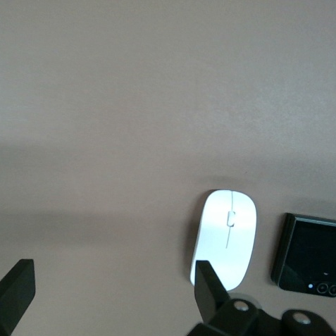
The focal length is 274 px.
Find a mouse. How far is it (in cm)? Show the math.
Location: (225, 236)
Edge pixels: (197, 234), (252, 245)
Span in the image = √((252 - 197)² + (245 - 234)²) = 56 px
True span ≈ 5.8 cm
Distance from the camera = focal length · true span / span in the image = 274 · 5.8 / 56 = 28.4 cm
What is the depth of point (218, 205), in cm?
27.7
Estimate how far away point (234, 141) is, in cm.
28.4
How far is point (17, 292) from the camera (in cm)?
12.8
